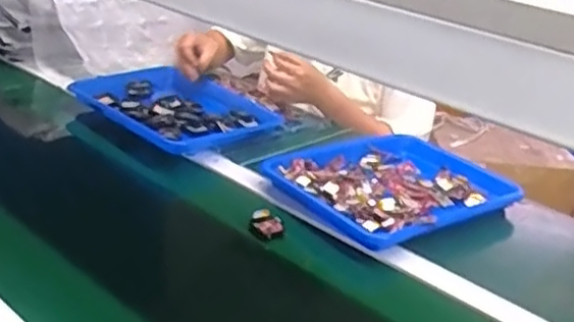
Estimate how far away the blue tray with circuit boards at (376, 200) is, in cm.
103.8
